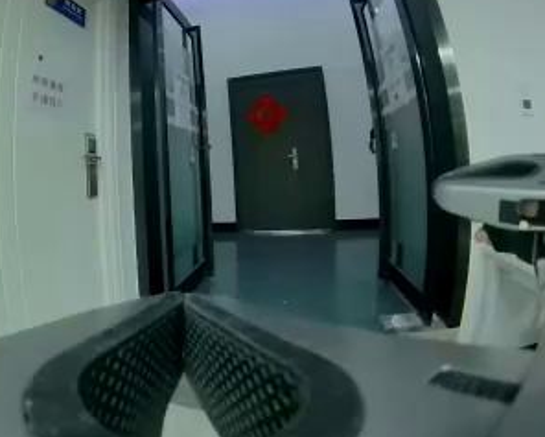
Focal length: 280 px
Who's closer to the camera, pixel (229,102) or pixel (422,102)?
Pixel (422,102)

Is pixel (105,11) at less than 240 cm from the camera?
Yes

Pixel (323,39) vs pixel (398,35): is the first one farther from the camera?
Yes

